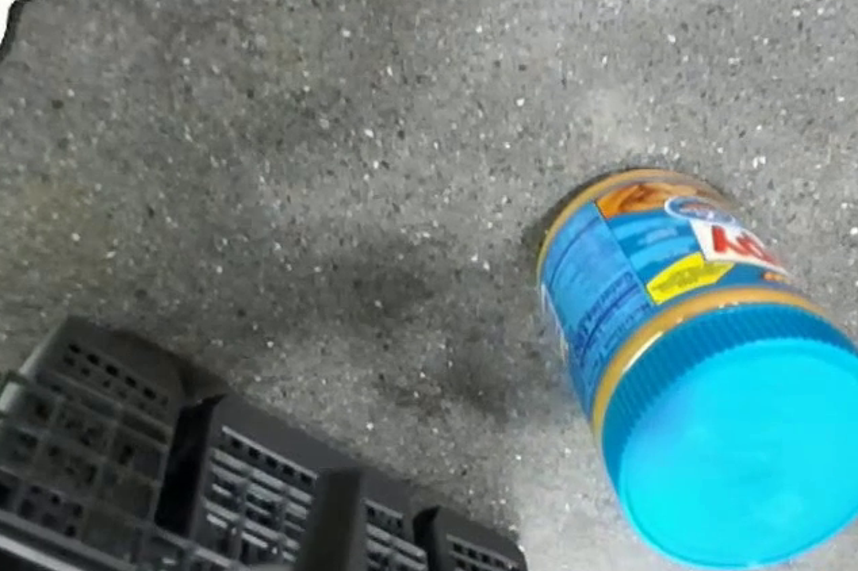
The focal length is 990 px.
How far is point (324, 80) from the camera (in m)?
0.313
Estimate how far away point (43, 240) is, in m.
0.331
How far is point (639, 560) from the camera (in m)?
0.431
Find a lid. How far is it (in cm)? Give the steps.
Pixel: (751, 422)
Opposite edges: (634, 526), (854, 350)
Span in the image = √((854 − 634)² + (526 − 350)²) = 282 px
Physical span ≈ 6.9 cm
Depth = focal length × physical span / span in the image = 990 × 6.9 / 282 = 24.2 cm
